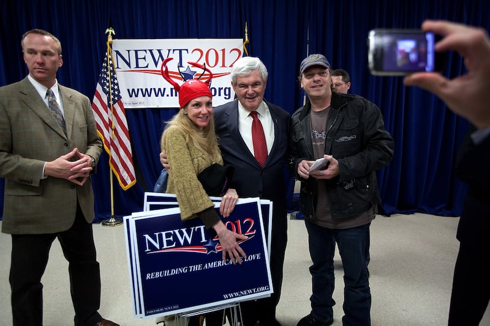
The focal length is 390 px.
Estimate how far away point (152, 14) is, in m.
4.084
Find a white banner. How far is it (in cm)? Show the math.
Location: (183, 52)
Edge pixels: (117, 74), (241, 57)
Span in the image = √((241 - 117)² + (74 - 57)²) = 125 px
Real span ≈ 130.9 cm
Distance from the camera = focal length · real span / span in the image = 390 · 130.9 / 125 = 408.4 cm
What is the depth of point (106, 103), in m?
3.868
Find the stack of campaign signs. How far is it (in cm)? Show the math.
Location: (195, 259)
Edge pixels: (128, 263), (269, 251)
Span in the image = √((269 - 128)² + (263 - 251)²) = 142 px
Real span ≈ 68.0 cm
Distance from the camera = focal length · real span / span in the image = 390 · 68.0 / 142 = 186.8 cm
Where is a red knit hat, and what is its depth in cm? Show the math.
Location: (188, 85)
Edge pixels: (160, 70), (212, 95)
Span in the image = √((212 - 160)² + (95 - 70)²) = 58 px
Real span ≈ 29.4 cm
Distance from the camera = focal length · real span / span in the image = 390 · 29.4 / 58 = 197.7 cm
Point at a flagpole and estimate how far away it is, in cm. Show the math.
Location: (113, 218)
Edge pixels: (109, 29), (113, 225)
Span in the image = √((113 - 109)² + (225 - 29)²) = 196 px
Real span ≈ 208.2 cm
Distance from the camera = focal length · real span / span in the image = 390 · 208.2 / 196 = 414.3 cm
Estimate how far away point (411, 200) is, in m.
4.376
